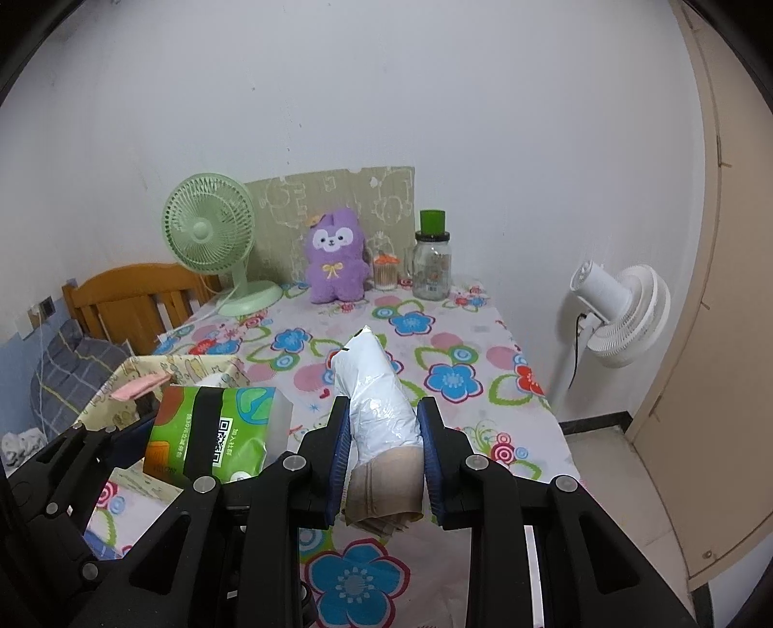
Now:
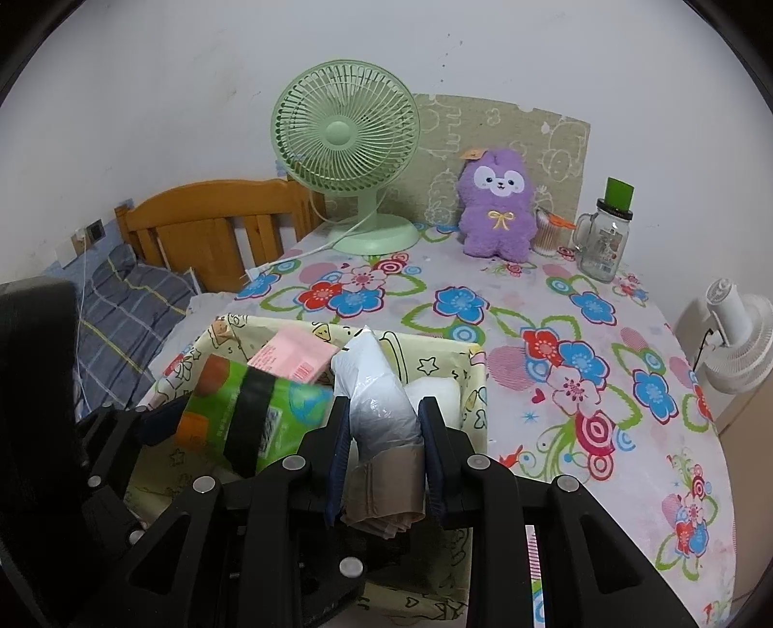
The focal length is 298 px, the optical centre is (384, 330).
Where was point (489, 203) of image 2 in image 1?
[322, 259]
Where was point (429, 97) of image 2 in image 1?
[280, 179]
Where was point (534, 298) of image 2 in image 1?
[353, 326]
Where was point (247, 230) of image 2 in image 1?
[165, 304]
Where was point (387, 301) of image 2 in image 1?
[242, 346]
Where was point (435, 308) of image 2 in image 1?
[271, 346]
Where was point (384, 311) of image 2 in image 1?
[238, 353]
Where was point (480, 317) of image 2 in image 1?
[301, 347]
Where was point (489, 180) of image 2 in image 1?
[323, 240]
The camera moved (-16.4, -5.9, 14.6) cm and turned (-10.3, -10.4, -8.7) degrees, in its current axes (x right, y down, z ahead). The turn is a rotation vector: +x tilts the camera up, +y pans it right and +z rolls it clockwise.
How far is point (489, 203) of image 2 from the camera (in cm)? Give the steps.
Same point in image 1: (322, 259)
Lens distortion: too large to triangulate
Depth ≈ 44.5 cm
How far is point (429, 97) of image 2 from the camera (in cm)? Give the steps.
Same point in image 1: (280, 179)
Lens distortion: too large to triangulate
Depth ≈ 44.1 cm
